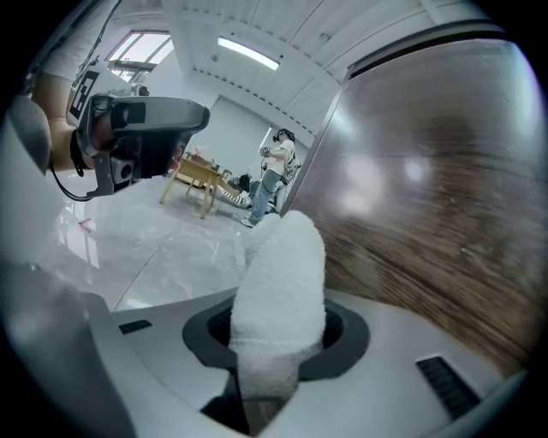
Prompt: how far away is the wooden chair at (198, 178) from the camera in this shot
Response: 112.8 centimetres

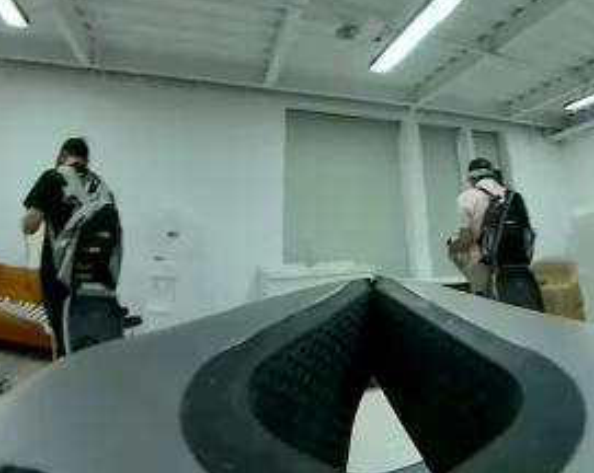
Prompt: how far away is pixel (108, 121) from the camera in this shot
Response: 337.9 centimetres

